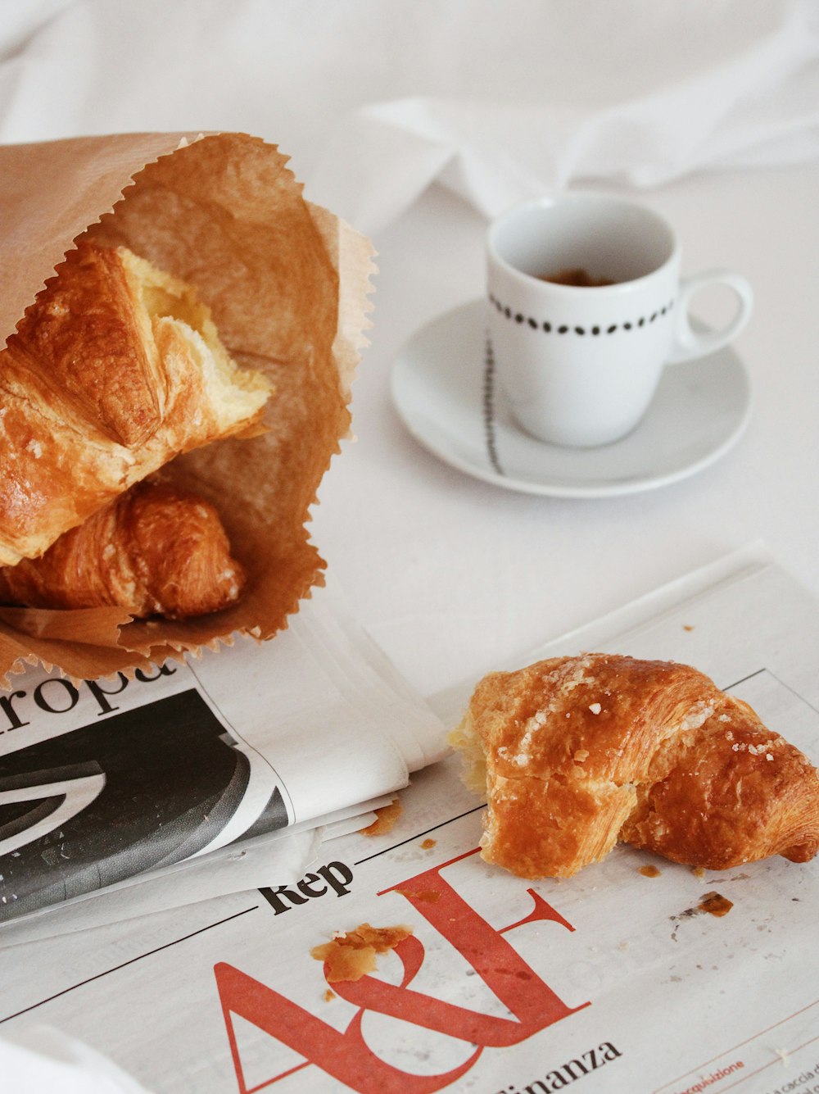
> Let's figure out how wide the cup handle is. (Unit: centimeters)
2.3 cm
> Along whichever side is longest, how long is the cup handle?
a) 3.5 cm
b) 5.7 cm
a
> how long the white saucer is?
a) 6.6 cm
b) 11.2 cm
b
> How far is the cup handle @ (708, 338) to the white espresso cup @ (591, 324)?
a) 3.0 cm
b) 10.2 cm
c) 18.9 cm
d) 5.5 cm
d
